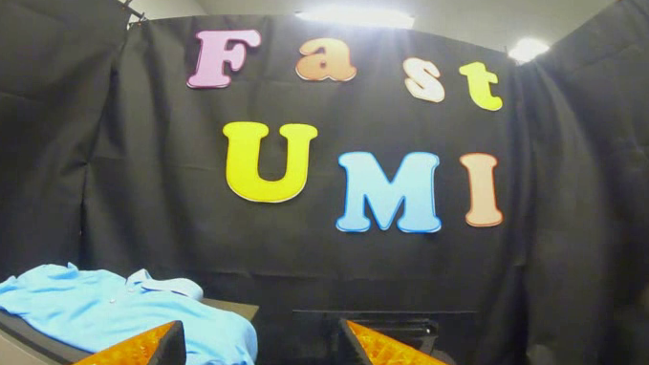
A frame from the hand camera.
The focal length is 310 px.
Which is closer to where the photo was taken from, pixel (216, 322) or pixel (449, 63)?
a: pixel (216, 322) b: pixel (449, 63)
a
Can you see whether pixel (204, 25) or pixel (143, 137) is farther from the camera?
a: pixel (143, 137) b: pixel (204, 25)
b
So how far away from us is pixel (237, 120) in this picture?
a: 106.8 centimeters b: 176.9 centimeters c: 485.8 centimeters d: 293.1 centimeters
a
